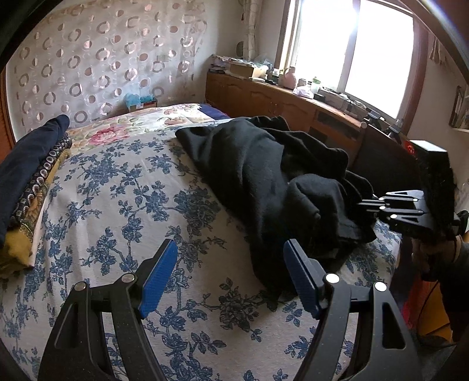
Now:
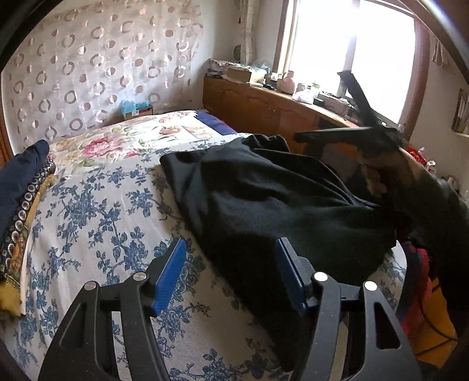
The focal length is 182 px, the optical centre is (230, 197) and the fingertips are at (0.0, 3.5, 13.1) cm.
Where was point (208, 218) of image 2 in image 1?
[222, 172]
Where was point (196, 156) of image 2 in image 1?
[207, 131]
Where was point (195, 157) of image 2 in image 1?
[207, 132]
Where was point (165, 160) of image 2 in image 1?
[181, 132]
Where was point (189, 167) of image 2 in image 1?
[202, 139]
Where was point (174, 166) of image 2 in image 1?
[190, 135]
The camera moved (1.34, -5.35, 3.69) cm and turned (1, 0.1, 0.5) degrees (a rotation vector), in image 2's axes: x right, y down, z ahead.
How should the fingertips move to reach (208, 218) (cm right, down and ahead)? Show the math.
In image 1: (222, 172)
Lens distortion: small
With the camera's turn undone = (222, 172) rotated by (-1, -0.1, -0.5) degrees = (221, 175)
Shift in y = 175 - 218 = -43 px
Pixels from centre = 175 - 197 = -22 px
Depth = (focal length · move down - pixels from centre · move ahead) / shift = (182 · (-5.35) - (-22) · 3.69) / (-43) = (-973.7 - (-81.18)) / (-43) = -892.52 / (-43) = 20.8 cm
Right of the camera = (x - centre x) · depth / focal length = (208 - 230) · 20.8 / 182 = -2.5 cm
Down from the camera = (y - centre y) · depth / focal length = (218 - 197) · 20.8 / 182 = 2.4 cm
From the fingertips = (right, down, depth) - fingertips = (-2.5, 2.4, 20.8) - (0.0, 3.5, 13.1) = (-2.5, -1.1, 7.7) cm
Between the fingers? no
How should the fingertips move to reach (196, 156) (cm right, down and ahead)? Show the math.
In image 1: (207, 131)
Lens distortion: too large to triangulate
Depth by eye ≈ 29.7 cm
Right of the camera ≈ -5.8 cm
Down from the camera ≈ -6.8 cm
From the fingertips = (right, down, depth) - fingertips = (-5.8, -6.8, 29.7) - (0.0, 3.5, 13.1) = (-5.8, -10.3, 16.6) cm
Between the fingers? no
